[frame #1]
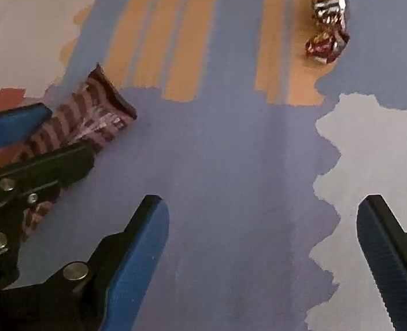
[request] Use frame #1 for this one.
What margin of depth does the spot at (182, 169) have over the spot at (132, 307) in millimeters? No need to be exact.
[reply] That's about 70 mm.
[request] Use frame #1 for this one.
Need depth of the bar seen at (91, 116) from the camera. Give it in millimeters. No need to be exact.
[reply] I'd estimate 161 mm.
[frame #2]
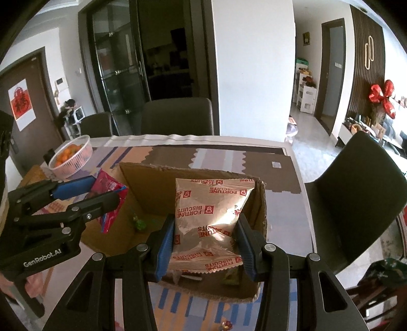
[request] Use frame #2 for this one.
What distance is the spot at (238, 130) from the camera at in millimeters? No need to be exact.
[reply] 1315 mm or so.
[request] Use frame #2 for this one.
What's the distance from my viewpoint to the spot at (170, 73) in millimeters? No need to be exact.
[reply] Close to 2718 mm.
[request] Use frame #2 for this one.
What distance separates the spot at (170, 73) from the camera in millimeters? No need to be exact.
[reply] 2736 mm.
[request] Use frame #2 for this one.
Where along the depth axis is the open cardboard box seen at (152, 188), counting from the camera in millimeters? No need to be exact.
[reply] Around 257 mm.
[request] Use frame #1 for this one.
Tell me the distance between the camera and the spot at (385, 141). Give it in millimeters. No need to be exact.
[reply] The depth is 139 mm.
